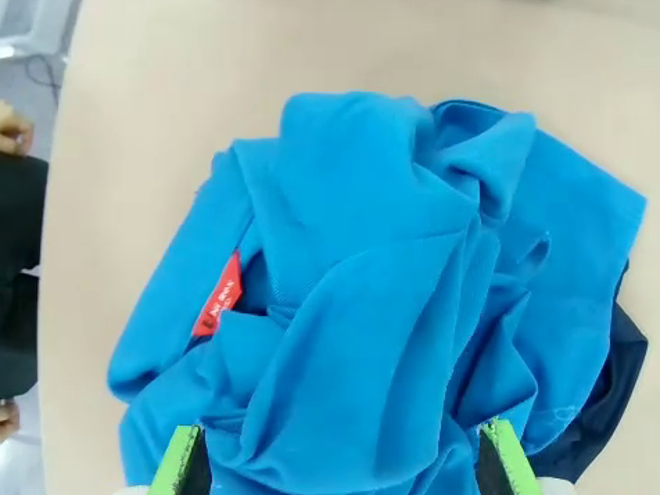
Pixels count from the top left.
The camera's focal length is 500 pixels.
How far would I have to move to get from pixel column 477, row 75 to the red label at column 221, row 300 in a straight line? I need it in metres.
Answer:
roughly 0.242 metres
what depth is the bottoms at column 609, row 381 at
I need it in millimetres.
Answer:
roughly 312 millimetres
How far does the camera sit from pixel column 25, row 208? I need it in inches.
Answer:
roughly 20.3 inches
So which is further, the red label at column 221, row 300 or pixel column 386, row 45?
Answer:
pixel column 386, row 45
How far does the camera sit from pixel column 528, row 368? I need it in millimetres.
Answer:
roughly 259 millimetres
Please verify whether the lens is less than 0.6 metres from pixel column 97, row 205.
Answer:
yes
